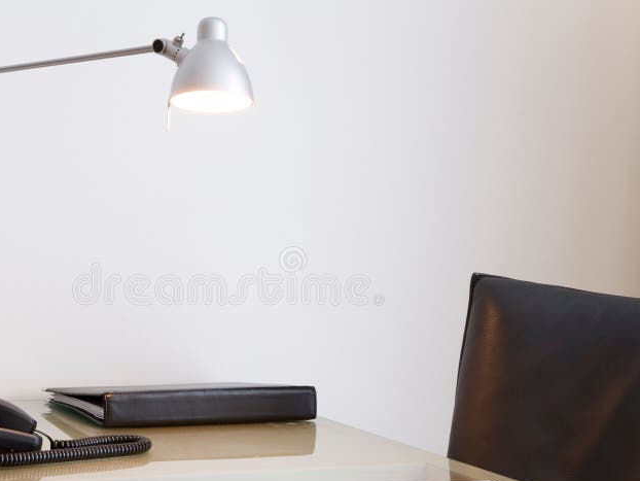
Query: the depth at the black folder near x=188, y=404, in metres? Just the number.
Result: 1.73
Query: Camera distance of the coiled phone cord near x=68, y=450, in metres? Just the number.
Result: 1.47
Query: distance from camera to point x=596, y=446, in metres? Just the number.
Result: 1.51
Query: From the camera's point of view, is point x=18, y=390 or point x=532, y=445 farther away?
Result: point x=18, y=390
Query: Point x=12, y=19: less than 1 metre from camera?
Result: no
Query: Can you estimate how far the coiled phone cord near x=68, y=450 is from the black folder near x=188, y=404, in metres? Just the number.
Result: 0.28
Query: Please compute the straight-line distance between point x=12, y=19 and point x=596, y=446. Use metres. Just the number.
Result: 0.91
